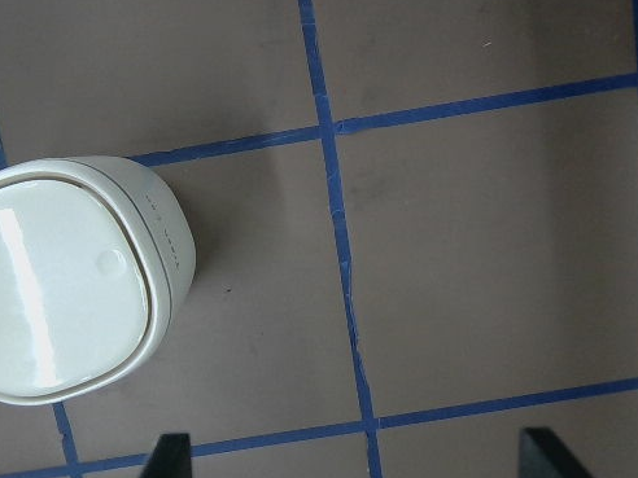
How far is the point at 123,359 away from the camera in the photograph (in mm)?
329

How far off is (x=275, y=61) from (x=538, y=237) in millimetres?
239

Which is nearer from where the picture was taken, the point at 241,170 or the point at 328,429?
the point at 241,170

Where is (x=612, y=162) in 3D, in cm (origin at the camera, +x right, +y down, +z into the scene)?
(22.1, -5.8, 45.1)

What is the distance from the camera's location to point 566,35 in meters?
0.432

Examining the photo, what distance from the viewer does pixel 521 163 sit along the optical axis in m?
0.450

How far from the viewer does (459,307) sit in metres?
0.472

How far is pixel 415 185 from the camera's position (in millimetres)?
452

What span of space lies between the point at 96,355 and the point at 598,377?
1.259 ft

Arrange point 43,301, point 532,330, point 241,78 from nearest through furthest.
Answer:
point 43,301
point 241,78
point 532,330

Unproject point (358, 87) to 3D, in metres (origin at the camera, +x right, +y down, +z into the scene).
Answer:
(0.029, -0.111, 0.436)

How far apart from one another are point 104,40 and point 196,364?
0.254m

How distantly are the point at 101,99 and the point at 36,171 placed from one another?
5.59 inches

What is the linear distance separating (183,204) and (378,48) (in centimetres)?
18.4

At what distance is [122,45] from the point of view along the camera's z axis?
16.79 inches

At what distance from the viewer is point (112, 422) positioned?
19.09 inches

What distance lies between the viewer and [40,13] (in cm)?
42.1

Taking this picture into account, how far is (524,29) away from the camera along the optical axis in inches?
16.96

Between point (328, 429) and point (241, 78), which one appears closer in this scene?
point (241, 78)

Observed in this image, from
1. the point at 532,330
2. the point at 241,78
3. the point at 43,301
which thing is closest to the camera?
the point at 43,301

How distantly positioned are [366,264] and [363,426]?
13.5cm

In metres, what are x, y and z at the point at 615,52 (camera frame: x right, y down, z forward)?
(0.216, -0.136, 0.435)

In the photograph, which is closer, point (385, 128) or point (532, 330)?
point (385, 128)
